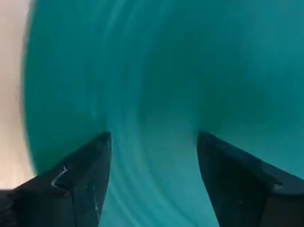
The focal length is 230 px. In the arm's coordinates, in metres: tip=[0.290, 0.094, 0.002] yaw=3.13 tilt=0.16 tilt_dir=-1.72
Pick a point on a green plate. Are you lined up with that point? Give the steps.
Green plate: at (149, 147)
Where the gripper would land: (161, 137)
Gap right in the image ≈ -0.006 m
Gap up in the image ≈ -0.005 m
Image right, in the arm's axes = (cos(yaw), sin(yaw)) = (cos(3.13), sin(3.13)) = (-1.000, 0.012)
Image up, in the arm's axes = (-sin(yaw), cos(yaw)) = (-0.012, -1.000)
Move = gap right × image right + gap up × image up = -0.006 × (-1.000, 0.012) + (-0.005) × (-0.012, -1.000) = (0.006, 0.005) m
New position = tip + move = (0.290, 0.094) + (0.006, 0.005) = (0.296, 0.099) m
Distance to move = √(0.006² + 0.005²) = 0.008 m
Lined up (within 0.02 m)? 0.008 < 0.02, so yes
